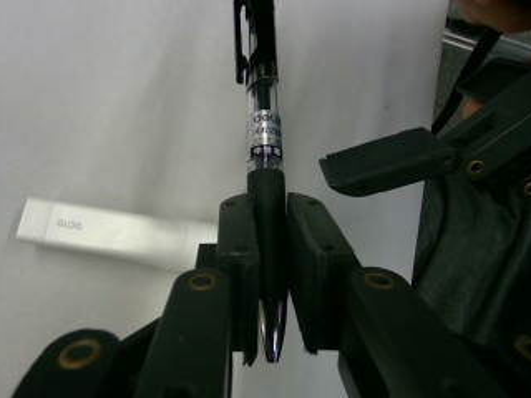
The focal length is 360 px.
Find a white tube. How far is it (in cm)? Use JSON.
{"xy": [151, 241], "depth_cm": 15.5}
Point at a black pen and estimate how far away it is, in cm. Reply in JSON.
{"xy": [259, 67], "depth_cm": 10.8}
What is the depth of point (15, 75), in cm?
18.9
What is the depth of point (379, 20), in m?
0.237
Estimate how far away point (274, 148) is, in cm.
9.6
